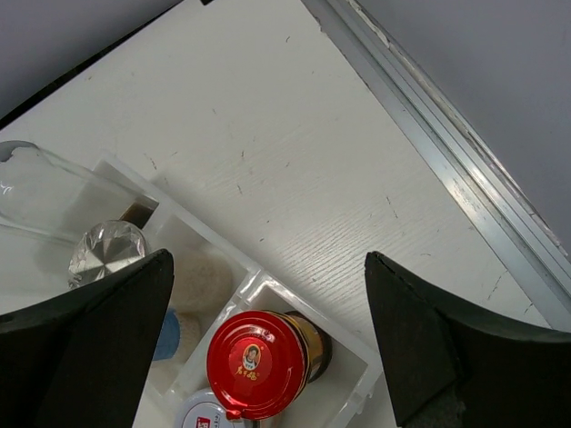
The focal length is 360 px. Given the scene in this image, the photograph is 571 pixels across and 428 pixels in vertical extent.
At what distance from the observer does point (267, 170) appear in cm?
41.6

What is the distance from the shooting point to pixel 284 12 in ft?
1.55

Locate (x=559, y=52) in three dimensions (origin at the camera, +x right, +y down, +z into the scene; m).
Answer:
(0.189, -0.111, 0.245)

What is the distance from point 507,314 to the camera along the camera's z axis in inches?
12.14

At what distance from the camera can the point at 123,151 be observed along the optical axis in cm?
48.7

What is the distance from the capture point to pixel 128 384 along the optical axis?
106mm

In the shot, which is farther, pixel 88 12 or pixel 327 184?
pixel 88 12

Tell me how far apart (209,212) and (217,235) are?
0.09m

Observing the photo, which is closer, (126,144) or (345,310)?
(345,310)

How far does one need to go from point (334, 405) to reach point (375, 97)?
0.32 meters

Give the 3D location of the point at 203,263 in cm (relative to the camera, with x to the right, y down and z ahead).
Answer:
(-8.5, 5.2, 36.9)

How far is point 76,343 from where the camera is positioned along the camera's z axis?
8.0 centimetres

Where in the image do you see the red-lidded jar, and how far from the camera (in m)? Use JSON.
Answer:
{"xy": [265, 363], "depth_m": 0.220}

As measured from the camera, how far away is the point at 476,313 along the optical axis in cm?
8.3

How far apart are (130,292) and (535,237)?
369 millimetres

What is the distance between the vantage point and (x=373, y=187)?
374 millimetres

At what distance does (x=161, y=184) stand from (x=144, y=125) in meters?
0.10

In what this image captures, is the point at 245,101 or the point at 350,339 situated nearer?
the point at 350,339
